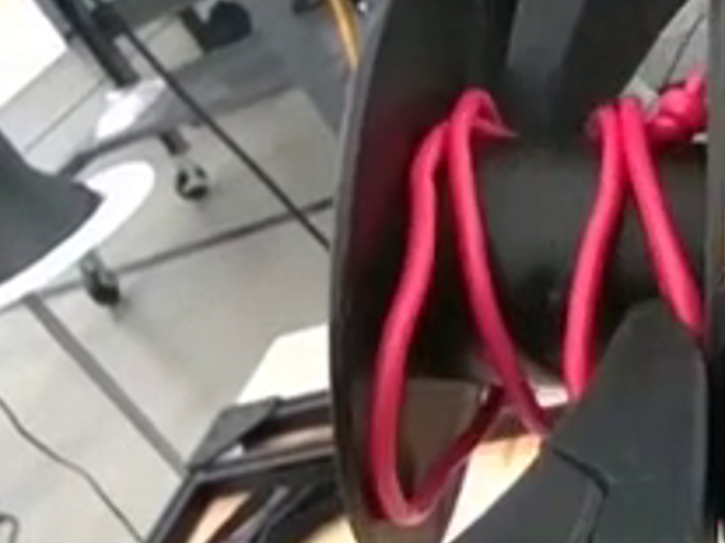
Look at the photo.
| farther object (the surface at (120, 488) | the surface at (639, 40)) | The surface at (120, 488) |
| sensor-to-surface at (562, 341) distance | 12 cm |
| farther item, the surface at (527, 229) vs the surface at (169, 173) | The surface at (169, 173) |
| depth of the surface at (520, 124) | 14 cm |
| 3D dist the surface at (527, 229) to the surface at (36, 103) | 424 cm |
| depth of the surface at (36, 103) | 417 cm |
